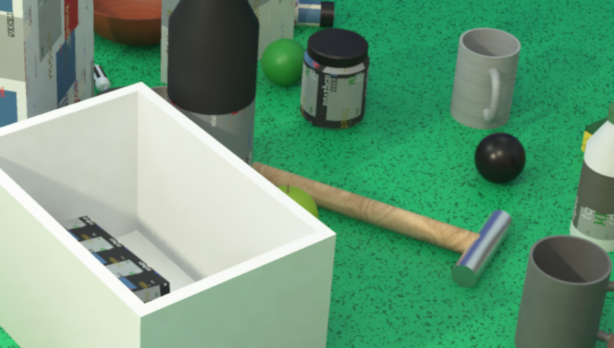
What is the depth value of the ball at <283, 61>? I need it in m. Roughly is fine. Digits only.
1.8

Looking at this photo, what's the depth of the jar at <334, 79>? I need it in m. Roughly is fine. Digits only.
1.8

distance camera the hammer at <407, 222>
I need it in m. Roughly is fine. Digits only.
1.6

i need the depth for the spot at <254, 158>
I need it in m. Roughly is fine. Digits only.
1.7

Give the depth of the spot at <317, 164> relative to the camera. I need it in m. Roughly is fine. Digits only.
1.7

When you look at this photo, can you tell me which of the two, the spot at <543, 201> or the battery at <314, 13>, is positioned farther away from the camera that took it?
battery at <314, 13>

